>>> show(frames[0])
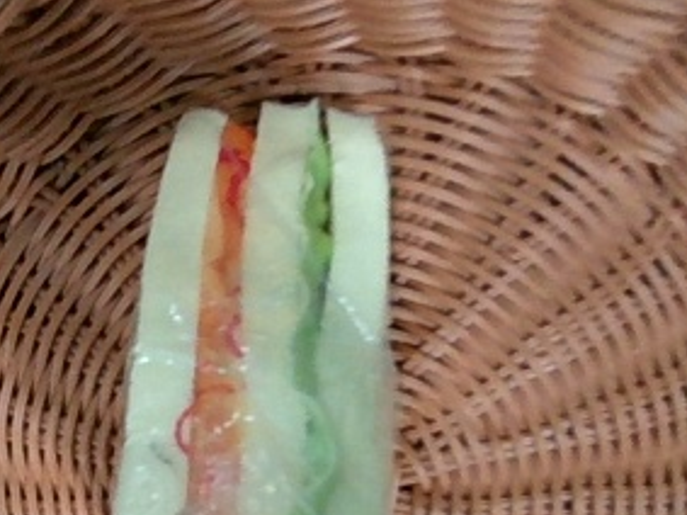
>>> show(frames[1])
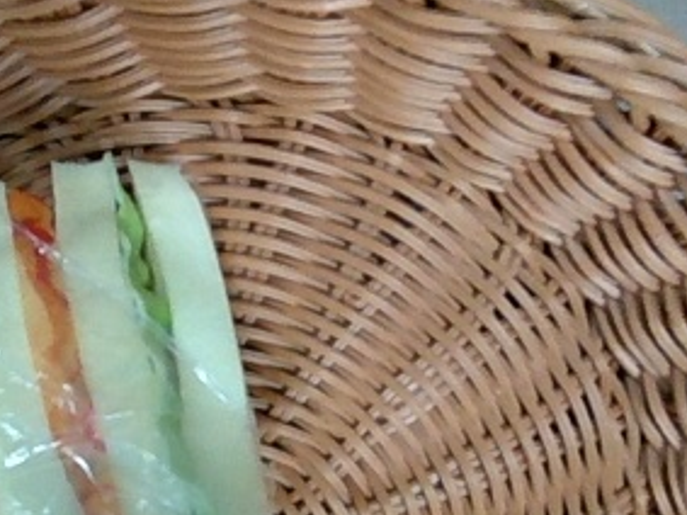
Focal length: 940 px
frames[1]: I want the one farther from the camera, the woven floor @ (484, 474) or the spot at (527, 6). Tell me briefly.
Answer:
Farther: the woven floor @ (484, 474)
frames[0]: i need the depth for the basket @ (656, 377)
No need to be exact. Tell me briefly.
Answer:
It's roughly 0.24 m from the lens.
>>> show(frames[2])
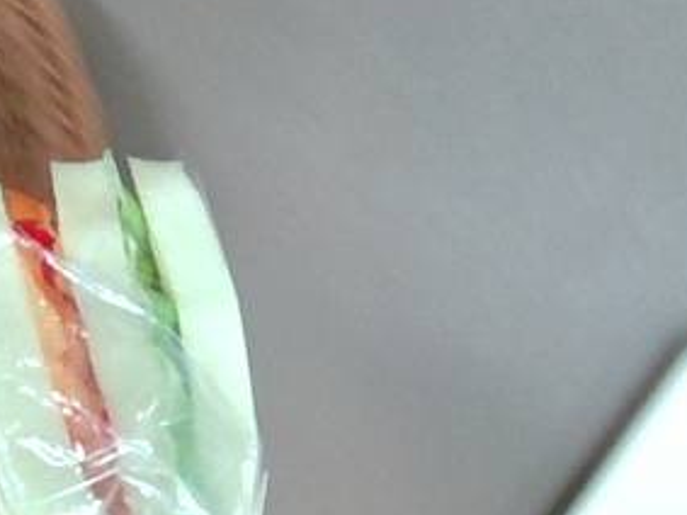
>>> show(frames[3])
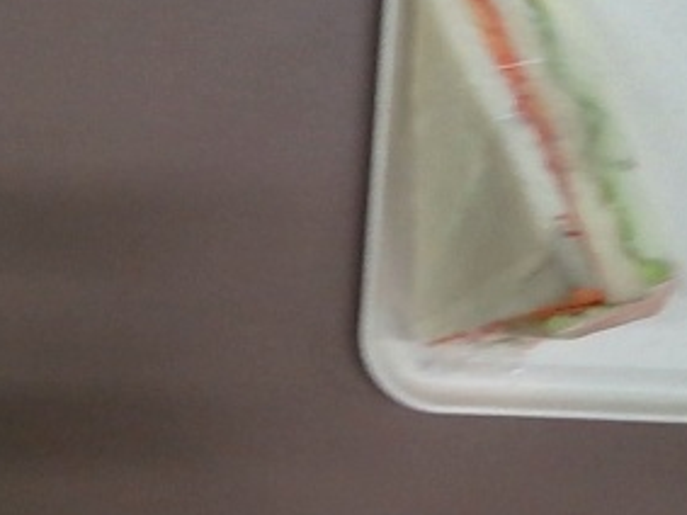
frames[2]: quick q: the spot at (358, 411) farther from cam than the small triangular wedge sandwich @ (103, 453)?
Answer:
Yes
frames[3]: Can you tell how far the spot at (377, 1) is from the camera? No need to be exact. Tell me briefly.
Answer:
About 0.36 m.
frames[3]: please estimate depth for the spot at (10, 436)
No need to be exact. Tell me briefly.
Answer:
Its depth is about 0.39 m.
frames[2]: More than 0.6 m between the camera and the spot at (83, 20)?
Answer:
No
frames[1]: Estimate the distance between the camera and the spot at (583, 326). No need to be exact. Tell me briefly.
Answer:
Maybe 0.22 m.
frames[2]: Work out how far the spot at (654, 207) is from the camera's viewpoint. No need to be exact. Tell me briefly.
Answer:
0.44 m.
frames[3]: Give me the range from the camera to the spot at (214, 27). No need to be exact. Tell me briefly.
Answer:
0.36 m, roughly.
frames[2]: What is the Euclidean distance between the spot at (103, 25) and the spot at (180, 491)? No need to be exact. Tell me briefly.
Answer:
roughly 0.30 m
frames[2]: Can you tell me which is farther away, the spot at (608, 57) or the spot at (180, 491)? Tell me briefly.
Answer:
The spot at (608, 57), by depth.
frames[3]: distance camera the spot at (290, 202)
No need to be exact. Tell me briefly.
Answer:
The spot at (290, 202) sits about 0.37 m away.
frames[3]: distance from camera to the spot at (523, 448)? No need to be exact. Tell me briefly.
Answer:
Depth: 0.40 m.
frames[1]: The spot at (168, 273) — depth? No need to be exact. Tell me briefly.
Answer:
That's 0.18 m.
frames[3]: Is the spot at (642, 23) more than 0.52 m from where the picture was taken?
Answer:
No
